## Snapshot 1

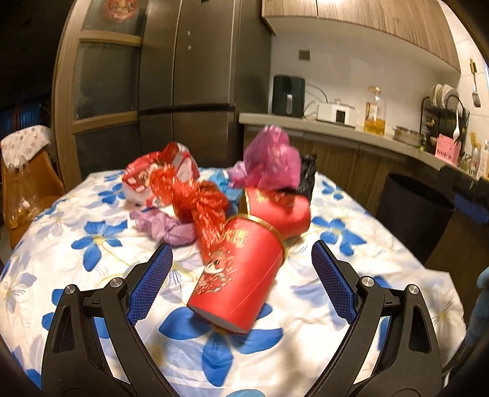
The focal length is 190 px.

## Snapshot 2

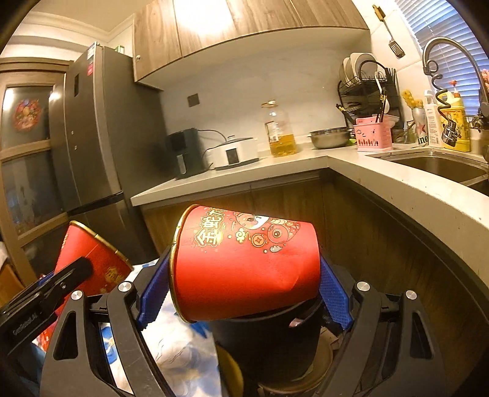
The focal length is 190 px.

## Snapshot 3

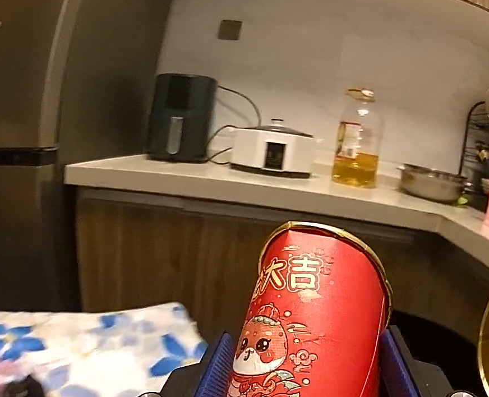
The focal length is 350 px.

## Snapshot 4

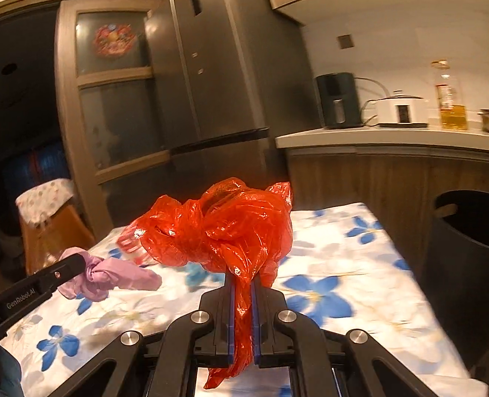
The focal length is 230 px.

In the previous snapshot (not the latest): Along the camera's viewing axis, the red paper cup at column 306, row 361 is 0.088m out.
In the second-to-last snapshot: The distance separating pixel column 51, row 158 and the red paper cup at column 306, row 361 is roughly 0.871m.
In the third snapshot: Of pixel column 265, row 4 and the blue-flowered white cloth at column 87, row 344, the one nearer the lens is the blue-flowered white cloth at column 87, row 344.
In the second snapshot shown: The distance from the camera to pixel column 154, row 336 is 0.234m.
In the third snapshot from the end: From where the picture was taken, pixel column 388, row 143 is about 0.529m away.
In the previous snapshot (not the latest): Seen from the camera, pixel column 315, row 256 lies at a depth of 0.112m.
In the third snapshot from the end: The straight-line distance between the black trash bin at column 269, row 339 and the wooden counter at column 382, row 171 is 0.344m.
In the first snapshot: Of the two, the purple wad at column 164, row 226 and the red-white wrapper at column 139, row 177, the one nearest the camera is the purple wad.
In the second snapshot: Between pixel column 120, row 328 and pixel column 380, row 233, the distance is 0.488m.
